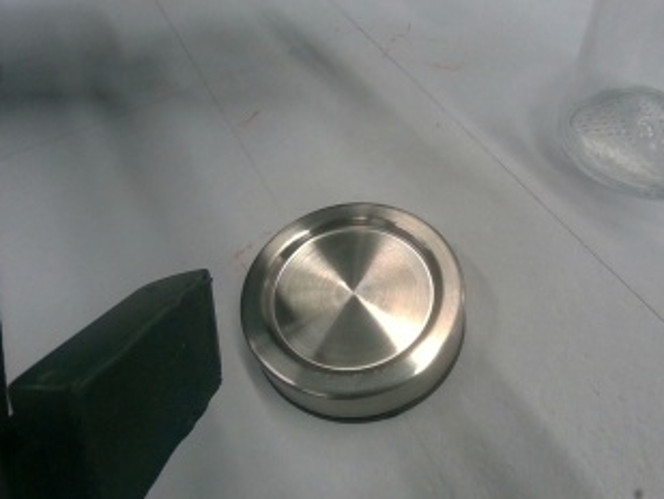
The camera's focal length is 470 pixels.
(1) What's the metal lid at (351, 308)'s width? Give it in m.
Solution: I'd put it at 0.069 m.
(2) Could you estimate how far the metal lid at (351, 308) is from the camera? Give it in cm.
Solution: 14.6 cm.
